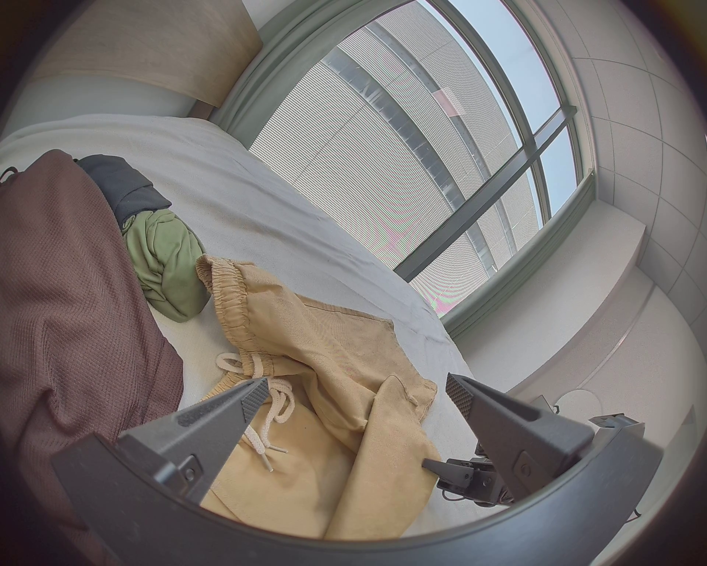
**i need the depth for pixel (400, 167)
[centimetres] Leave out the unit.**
109

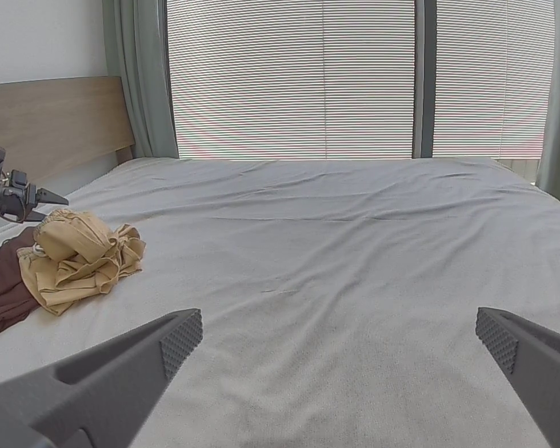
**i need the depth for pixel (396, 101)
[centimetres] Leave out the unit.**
138

